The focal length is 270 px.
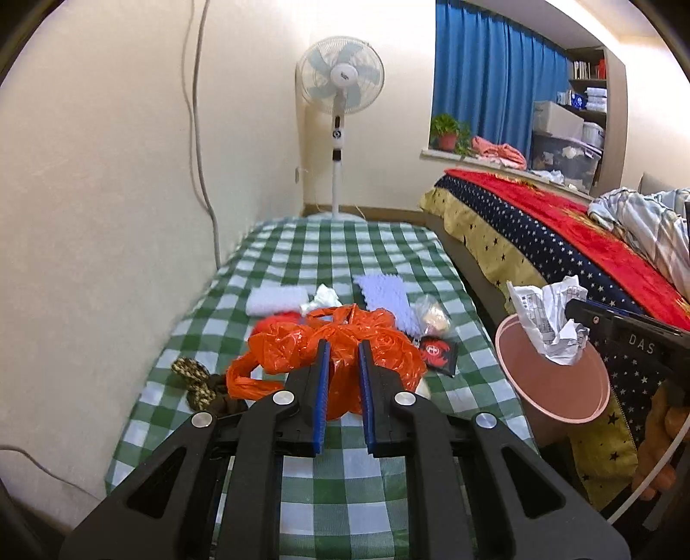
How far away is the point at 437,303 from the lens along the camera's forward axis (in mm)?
369

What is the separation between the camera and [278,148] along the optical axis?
2.903 feet

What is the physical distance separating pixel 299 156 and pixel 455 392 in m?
1.434

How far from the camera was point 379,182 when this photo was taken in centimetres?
161.0

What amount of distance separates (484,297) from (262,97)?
90.1 centimetres

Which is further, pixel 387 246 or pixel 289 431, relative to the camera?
pixel 387 246

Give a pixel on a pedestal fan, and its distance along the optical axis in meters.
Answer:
(341, 86), 1.016 meters

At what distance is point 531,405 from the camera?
249 millimetres

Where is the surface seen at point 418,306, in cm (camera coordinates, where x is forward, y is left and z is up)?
(38.0, -10.8, -3.7)

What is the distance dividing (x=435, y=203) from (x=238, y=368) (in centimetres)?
123.5

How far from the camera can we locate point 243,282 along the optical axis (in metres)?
0.422

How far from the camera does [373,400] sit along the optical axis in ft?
0.261

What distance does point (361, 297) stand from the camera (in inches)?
16.46

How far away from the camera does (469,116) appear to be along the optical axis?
6.067 feet

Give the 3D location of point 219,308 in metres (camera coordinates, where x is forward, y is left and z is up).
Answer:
(0.356, 0.184, -0.040)

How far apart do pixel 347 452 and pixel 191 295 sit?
340 millimetres

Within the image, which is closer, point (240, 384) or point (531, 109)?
point (240, 384)

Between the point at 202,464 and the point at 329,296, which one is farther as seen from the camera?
the point at 329,296
